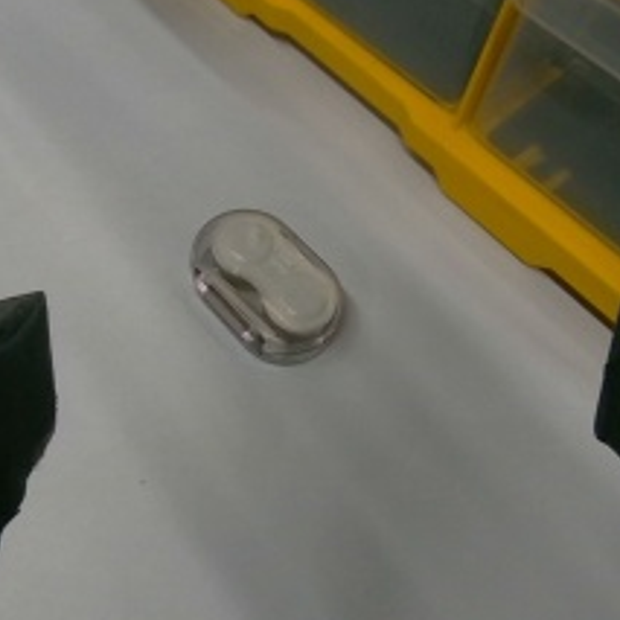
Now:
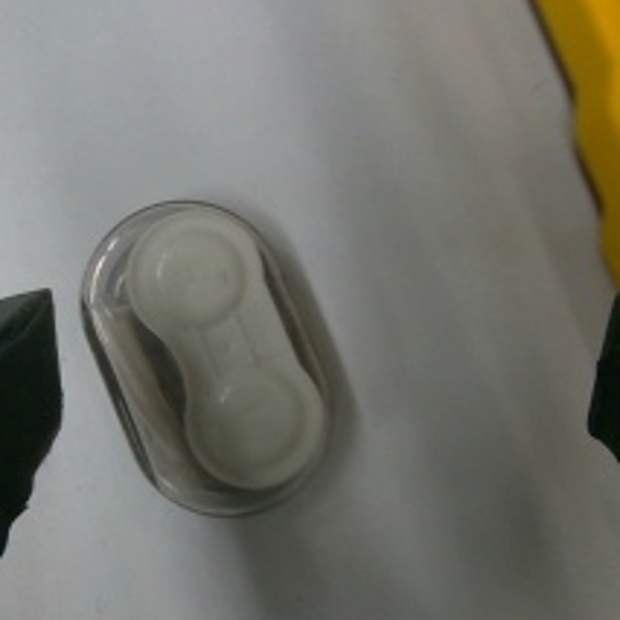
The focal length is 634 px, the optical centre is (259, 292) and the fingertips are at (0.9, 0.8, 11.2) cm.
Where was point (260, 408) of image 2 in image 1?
[301, 289]
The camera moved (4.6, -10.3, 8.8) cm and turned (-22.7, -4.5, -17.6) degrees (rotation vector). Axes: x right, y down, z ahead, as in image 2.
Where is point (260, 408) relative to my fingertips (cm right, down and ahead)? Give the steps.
In image 1: (301, 289)
Lens distortion: small
Corrected for the turn = (301, 289) rotated by (22.7, 4.5, 17.6) degrees = (397, 49)
Parallax in y = 49 - 408 = -359 px
Pixels from centre = 49 - 292 = -243 px
Depth = (focal length · move down - pixels from centre · move ahead) / parallax = (634 · (-10.3) - (-243) · 8.8) / (-359) = (-6530.2 - (-2138.4)) / (-359) = -4391.8 / (-359) = 12.2 cm
Right of the camera = (x - centre x) · depth / focal length = (260 - 259) · 12.2 / 634 = 0.0 cm
Down from the camera = (y - centre y) · depth / focal length = (408 - 292) · 12.2 / 634 = 2.2 cm
From the fingertips = (right, down, depth) - fingertips = (0.0, 2.2, 12.2) - (0.9, 0.8, 11.2) = (-0.9, 1.4, 1.0) cm
Would closing now pinch that exact spot? maybe
